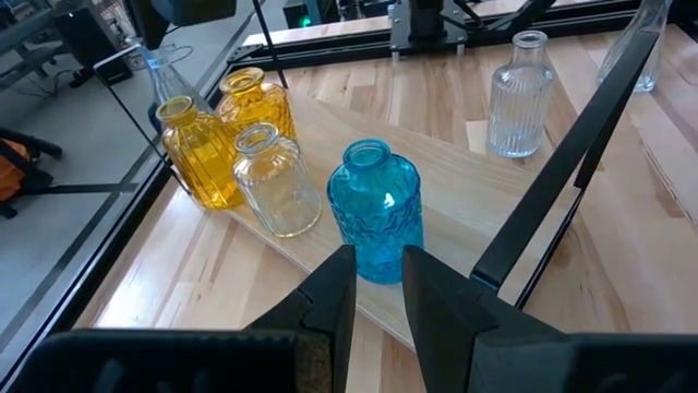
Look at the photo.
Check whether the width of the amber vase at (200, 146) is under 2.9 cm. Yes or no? No.
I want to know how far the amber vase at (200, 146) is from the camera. 0.327 m.
